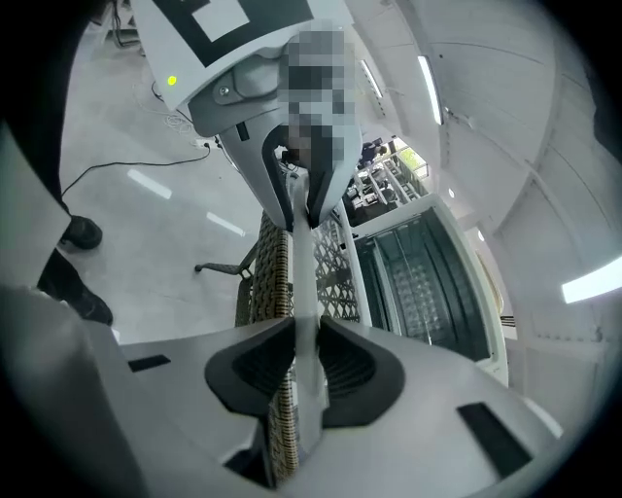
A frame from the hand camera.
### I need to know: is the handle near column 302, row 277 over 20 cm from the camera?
no

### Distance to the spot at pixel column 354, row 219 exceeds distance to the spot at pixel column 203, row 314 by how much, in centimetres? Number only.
171.5

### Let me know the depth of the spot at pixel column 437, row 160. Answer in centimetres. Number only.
261.4

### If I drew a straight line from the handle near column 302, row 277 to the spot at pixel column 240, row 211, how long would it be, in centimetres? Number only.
108.0

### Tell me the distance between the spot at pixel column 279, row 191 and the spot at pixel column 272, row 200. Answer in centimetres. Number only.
1.0

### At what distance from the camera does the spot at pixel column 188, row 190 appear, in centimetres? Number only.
71.5

